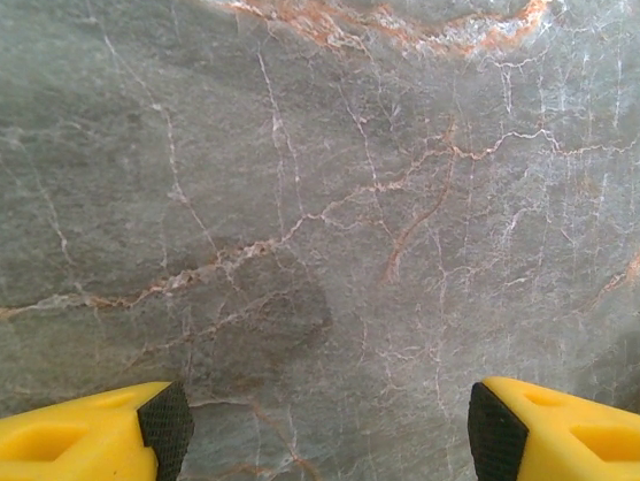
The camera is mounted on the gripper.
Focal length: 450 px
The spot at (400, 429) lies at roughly thirteen centimetres from the camera.
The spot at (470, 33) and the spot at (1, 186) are eleven centimetres apart.
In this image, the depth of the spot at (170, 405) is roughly nine centimetres.
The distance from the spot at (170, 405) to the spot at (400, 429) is seven centimetres.
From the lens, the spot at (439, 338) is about thirteen centimetres away.
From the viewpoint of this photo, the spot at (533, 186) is fourteen centimetres away.
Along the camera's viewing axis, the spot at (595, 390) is eighteen centimetres out.
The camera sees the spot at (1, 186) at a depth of seven centimetres.
